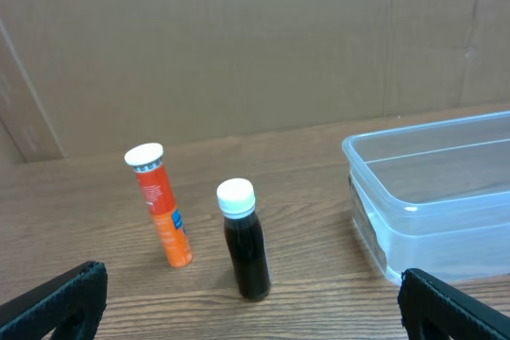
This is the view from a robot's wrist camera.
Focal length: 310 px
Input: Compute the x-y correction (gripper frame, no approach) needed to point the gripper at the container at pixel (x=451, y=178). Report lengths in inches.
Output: right 9.2, down 3.6
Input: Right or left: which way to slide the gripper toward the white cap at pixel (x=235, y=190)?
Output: left
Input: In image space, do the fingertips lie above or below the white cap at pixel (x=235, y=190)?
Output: below
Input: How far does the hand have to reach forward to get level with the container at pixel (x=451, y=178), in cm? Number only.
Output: 24.8
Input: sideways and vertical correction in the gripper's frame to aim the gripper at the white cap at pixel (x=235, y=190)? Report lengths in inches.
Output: left 0.5, down 1.9
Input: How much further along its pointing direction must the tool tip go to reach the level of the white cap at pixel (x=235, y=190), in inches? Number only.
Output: 5.6
